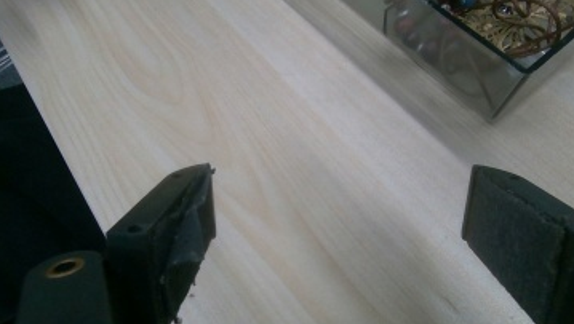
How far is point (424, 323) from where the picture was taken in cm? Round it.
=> 12
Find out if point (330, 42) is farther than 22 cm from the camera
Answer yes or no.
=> No
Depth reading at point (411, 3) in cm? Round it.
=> 12
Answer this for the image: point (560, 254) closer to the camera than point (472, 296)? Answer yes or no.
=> Yes
